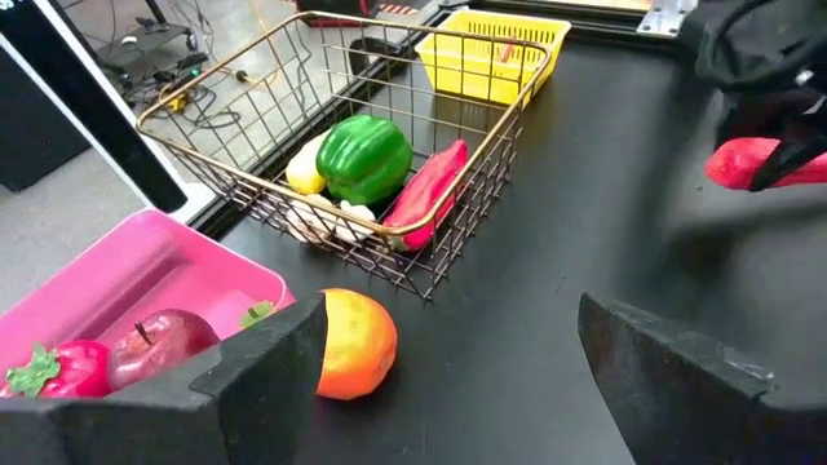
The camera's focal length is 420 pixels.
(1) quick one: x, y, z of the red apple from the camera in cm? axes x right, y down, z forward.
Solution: (-15.5, 6.3, 26.4)
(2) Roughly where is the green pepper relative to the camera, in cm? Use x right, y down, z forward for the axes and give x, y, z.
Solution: (-4.5, -7.3, 36.8)
